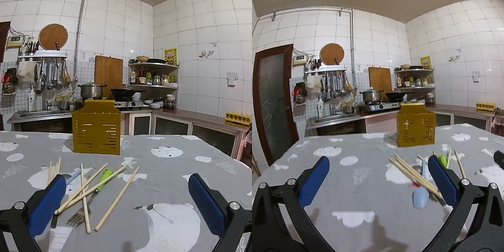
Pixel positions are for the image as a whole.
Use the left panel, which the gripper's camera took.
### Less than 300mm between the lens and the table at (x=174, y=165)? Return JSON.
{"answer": false}

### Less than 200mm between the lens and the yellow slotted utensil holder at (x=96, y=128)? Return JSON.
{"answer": false}

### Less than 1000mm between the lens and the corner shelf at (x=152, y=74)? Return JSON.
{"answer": false}

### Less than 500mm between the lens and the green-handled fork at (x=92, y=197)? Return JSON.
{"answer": true}

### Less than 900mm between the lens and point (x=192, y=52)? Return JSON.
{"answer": false}

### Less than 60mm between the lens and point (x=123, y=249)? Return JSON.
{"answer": false}

